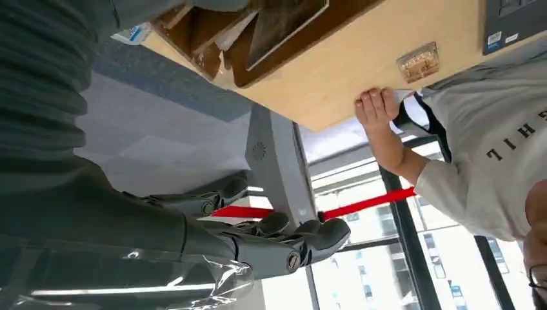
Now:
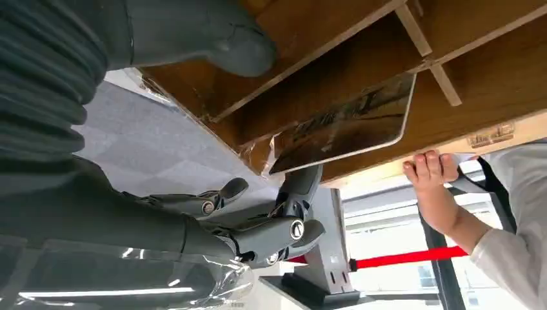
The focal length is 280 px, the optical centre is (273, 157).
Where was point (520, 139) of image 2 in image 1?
[445, 72]
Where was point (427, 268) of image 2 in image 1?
[388, 217]
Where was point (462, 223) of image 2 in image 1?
[407, 159]
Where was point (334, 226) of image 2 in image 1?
[301, 182]
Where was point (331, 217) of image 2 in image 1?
[298, 174]
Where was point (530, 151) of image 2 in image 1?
[461, 90]
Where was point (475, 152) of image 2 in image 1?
[411, 88]
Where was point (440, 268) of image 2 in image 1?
[399, 212]
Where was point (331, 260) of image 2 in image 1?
[300, 213]
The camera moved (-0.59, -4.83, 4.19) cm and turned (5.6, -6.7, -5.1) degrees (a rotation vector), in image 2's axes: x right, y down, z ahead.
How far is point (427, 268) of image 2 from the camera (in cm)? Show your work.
Match in image 1: (388, 217)
Lens distortion: small
Without the rotation = (388, 217) rotated by (-5.6, 6.7, 5.1) degrees = (425, 263)
Shift in y = 263 - 268 = -5 px, too small to triangulate
Estimated depth ≈ 319.3 cm
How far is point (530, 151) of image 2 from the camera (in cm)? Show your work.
Match in image 1: (461, 90)
Lens distortion: small
Without the rotation = (461, 90) rotated by (-5.6, 6.7, 5.1) degrees = (514, 133)
Shift in y = 133 - 151 = -18 px
Pixels from centre = 133 - 157 = -24 px
Depth = (focal length × move down - pixels from centre × move ahead) / shift = (280 × (-4.83) - (-24) × 4.19) / (-18) = (-1352.4 - (-100.56)) / (-18) = -1251.84 / (-18) = 69.5 cm
